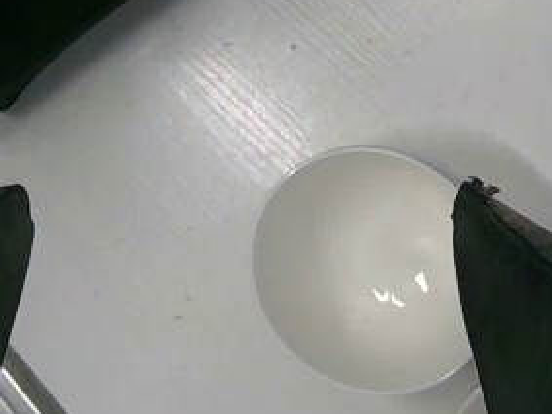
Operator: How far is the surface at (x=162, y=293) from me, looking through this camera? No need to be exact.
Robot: approx. 19 inches
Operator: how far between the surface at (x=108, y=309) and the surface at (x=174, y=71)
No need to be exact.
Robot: approx. 6 inches
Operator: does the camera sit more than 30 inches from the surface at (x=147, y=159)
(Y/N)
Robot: N
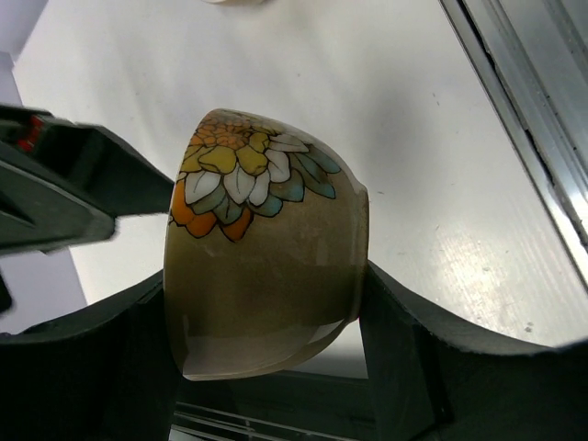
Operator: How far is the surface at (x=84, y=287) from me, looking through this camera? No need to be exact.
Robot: approx. 26 inches
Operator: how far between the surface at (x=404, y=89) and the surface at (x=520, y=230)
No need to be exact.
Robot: approx. 6 inches
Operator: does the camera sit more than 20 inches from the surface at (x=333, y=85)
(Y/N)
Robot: N
